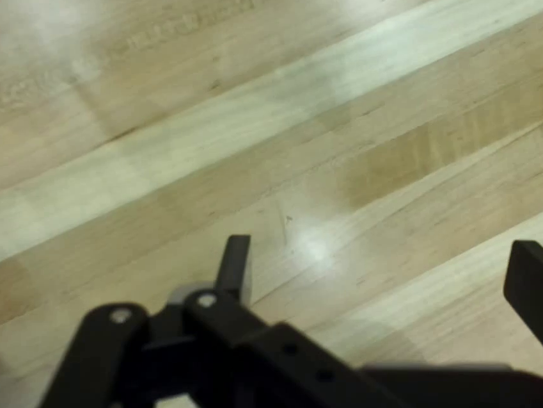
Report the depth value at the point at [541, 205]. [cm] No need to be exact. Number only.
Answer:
26
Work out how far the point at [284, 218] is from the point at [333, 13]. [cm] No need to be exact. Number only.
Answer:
10
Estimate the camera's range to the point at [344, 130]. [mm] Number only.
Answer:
220
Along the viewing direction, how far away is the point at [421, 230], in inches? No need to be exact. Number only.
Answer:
10
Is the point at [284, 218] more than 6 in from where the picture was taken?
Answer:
Yes
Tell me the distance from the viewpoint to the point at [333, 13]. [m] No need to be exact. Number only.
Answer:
0.20
